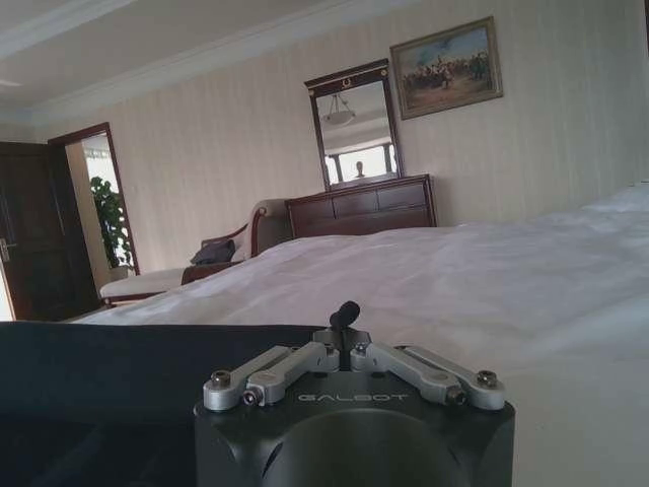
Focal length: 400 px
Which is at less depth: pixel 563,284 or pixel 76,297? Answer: pixel 563,284
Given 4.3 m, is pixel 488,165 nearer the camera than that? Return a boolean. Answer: true
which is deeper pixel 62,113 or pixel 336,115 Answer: pixel 62,113
